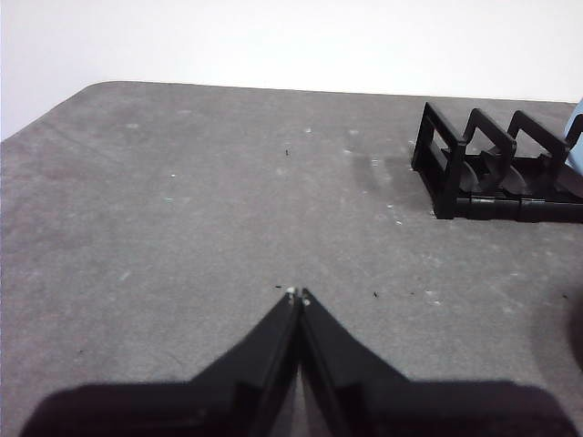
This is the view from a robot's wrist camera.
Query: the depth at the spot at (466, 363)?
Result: Depth: 0.260 m.
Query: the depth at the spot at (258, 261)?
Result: Depth: 0.333 m.
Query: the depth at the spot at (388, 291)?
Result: Depth: 0.312 m.
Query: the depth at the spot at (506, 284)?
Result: Depth: 0.324 m.
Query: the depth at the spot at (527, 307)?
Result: Depth: 0.304 m.
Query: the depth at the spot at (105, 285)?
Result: Depth: 0.302 m.
